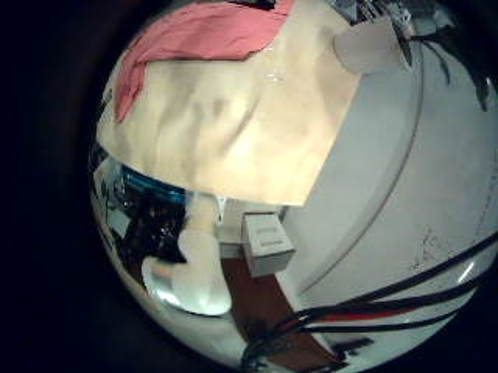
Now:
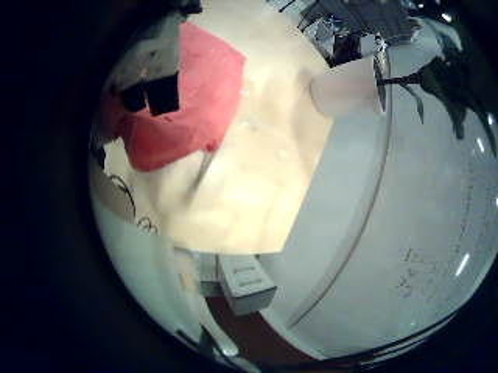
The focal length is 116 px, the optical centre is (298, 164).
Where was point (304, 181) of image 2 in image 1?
[329, 134]
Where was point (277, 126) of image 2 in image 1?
[302, 77]
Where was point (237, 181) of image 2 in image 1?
[264, 126]
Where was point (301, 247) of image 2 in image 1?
[322, 211]
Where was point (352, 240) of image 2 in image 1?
[373, 208]
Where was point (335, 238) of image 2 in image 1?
[356, 204]
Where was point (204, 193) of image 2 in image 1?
[234, 136]
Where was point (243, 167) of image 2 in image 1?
[270, 113]
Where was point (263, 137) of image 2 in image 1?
[289, 86]
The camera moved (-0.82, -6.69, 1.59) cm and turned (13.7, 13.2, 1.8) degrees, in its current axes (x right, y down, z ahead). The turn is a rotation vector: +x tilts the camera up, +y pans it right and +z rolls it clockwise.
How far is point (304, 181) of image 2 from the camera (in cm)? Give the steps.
Same point in image 1: (329, 134)
Lens distortion: small
Corrected for the turn = (329, 134) rotated by (-13.7, -13.2, -1.8) degrees = (300, 162)
Parallax in y = 162 − 181 = -19 px
Pixels from centre = 162 − 164 = -2 px
Depth = (focal length × move down − pixels from centre × move ahead) ÷ parallax = (116 × (-6.69) − (-2) × 1.59) ÷ (-19) = (-776.04 − (-3.18)) ÷ (-19) = -772.86 ÷ (-19) = 40.7 cm
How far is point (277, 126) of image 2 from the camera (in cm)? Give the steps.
Same point in image 1: (302, 77)
Lens distortion: too large to triangulate
Depth ≈ 30.2 cm
